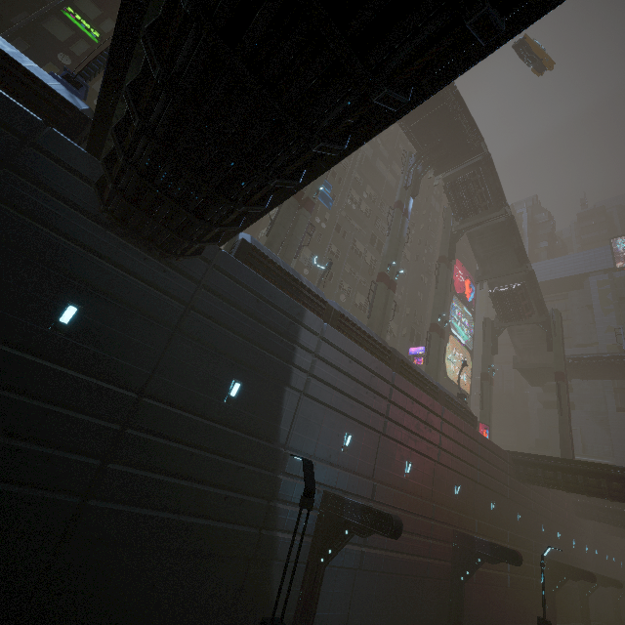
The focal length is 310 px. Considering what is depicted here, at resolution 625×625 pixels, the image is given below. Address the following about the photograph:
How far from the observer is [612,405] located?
43.9 m

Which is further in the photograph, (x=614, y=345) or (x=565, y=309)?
(x=565, y=309)

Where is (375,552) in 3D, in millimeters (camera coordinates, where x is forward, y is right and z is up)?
(14961, 3016, -11478)

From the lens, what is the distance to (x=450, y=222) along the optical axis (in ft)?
127

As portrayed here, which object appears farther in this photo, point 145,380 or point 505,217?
point 505,217

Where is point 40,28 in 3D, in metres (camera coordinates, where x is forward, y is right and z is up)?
(17.92, -15.60, 16.27)

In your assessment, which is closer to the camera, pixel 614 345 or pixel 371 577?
pixel 371 577

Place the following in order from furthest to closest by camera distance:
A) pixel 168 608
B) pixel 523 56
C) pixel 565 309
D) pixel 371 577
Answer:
pixel 565 309 → pixel 523 56 → pixel 371 577 → pixel 168 608

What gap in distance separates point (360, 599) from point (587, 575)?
26345mm

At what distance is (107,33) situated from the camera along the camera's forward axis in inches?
803

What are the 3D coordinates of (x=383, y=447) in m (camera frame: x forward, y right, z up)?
(16.91, 3.83, -7.32)

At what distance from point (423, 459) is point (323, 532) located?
9.31 m

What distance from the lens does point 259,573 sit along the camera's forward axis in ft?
36.9

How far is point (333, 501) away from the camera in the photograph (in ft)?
42.3

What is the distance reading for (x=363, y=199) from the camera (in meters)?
39.2

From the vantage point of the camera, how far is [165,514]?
9.48m

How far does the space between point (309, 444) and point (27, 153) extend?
541 inches

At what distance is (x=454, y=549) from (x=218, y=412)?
59.4ft

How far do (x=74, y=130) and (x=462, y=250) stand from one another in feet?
190

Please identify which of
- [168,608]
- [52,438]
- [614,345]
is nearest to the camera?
[52,438]

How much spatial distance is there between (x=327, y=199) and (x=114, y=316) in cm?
2017

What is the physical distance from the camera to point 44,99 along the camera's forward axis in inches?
379

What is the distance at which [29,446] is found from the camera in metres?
7.75
